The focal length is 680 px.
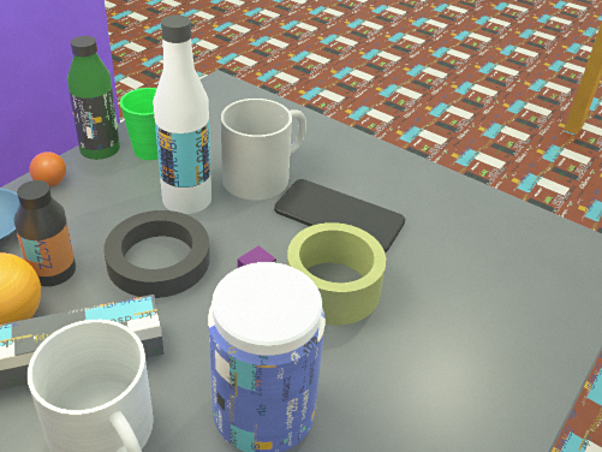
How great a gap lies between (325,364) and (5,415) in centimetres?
28.6

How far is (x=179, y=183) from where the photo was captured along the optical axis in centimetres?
76.7

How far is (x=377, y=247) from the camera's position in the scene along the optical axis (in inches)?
27.67

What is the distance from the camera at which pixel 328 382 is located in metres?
0.634

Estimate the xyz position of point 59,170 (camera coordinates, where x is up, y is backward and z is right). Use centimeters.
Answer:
(6.7, -80.1, -29.1)

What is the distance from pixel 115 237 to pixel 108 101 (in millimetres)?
200

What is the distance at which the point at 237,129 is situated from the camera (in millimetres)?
840

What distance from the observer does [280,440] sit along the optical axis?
22.07 inches

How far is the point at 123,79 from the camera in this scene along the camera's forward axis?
268.8 centimetres

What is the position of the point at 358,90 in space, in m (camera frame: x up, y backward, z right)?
(0.547, -2.715, 0.232)

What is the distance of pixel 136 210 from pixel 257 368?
36.4 cm

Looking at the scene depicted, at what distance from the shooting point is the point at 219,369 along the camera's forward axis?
1.713ft

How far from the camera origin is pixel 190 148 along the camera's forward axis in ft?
2.419
